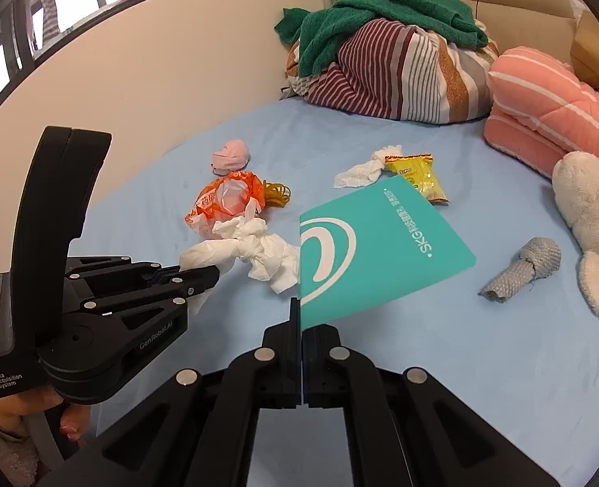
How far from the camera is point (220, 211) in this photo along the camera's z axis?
264 millimetres

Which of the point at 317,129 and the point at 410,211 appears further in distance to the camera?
the point at 317,129

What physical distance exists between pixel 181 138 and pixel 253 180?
513mm

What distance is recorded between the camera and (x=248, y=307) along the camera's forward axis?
0.736 feet

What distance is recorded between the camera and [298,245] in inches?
10.50

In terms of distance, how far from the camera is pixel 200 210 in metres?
0.266

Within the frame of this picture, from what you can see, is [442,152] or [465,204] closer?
[465,204]

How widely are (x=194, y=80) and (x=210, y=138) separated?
8.08 inches

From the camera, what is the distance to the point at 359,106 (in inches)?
18.58

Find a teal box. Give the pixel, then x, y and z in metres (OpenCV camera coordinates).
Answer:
(375, 249), at (0.032, 0.002, 0.101)

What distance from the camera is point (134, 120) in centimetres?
51.0

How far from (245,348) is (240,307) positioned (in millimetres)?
43

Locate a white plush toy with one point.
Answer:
(585, 225)

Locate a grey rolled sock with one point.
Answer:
[529,267]

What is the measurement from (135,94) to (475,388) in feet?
2.767

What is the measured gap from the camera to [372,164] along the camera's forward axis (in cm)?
32.4

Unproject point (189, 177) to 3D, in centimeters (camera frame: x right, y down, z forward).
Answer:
(-21.6, -13.0, 44.4)

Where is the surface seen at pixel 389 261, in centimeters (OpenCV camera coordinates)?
(3.5, 0.7, 9.3)

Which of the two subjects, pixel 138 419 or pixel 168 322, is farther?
pixel 168 322

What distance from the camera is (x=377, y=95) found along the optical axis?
431mm
